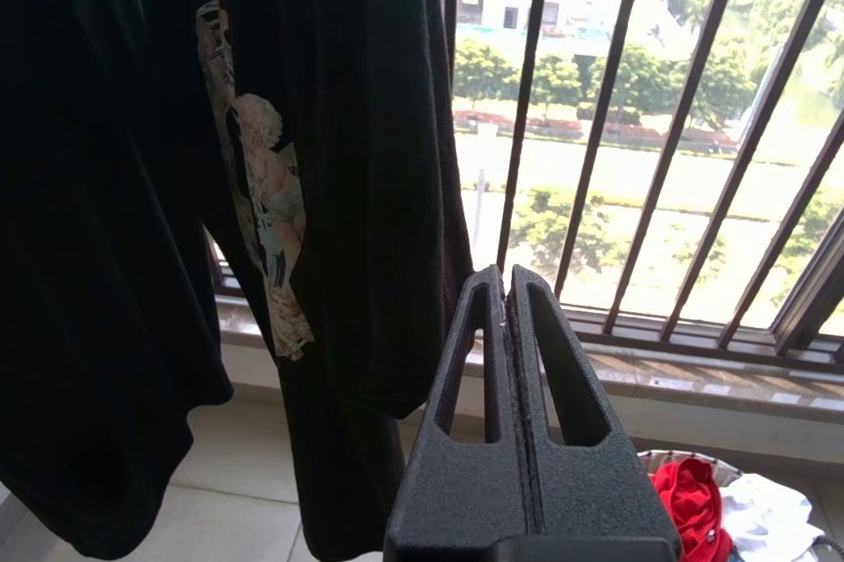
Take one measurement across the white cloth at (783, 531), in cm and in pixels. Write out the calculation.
Real size ≈ 14.6 cm
Opposite edges: (727, 531), (821, 531)
Size in pixels = 821 - 727 = 94 px
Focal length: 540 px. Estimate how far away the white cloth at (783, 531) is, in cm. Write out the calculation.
Depth = focal length × real size / size in pixels = 540 × 14.6 / 94 = 83.9 cm
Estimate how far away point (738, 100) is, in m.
0.854
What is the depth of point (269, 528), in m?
1.190
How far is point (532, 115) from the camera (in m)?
0.917
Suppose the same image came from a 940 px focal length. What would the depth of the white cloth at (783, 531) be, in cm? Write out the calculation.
Depth = focal length × real size / size in pixels = 940 × 14.6 / 94 = 146.0 cm
